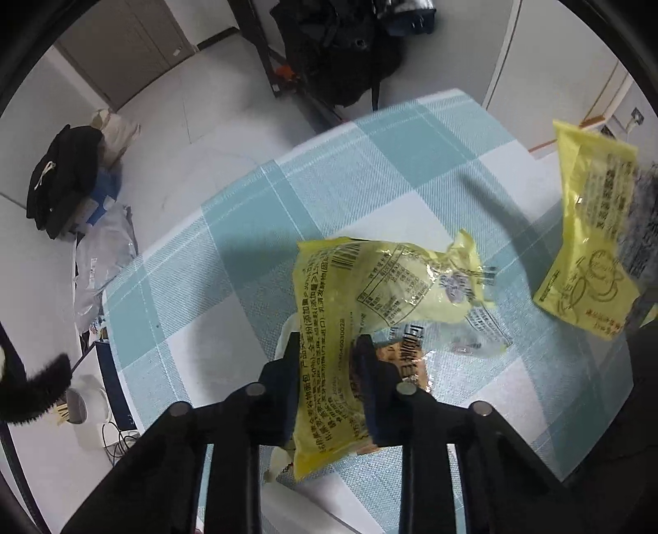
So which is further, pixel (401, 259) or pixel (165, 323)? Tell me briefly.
Pixel (165, 323).
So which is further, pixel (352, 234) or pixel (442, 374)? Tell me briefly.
Pixel (352, 234).
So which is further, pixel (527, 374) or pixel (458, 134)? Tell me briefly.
Pixel (458, 134).
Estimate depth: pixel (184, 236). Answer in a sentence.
I'd estimate 0.193 metres.
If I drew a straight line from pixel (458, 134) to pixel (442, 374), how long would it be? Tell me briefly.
Looks like 0.203 metres.
